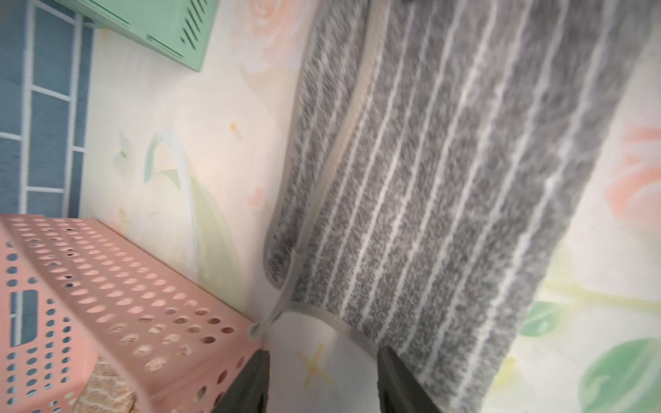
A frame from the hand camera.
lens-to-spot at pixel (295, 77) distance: 0.153 m
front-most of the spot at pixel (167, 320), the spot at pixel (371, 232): the spot at pixel (371, 232)
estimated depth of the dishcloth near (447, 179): 0.109 m
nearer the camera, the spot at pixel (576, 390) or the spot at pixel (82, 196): the spot at pixel (576, 390)
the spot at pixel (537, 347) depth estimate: 0.100 m
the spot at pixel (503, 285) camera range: 0.103 m
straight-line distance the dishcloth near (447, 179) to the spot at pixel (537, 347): 0.078 m
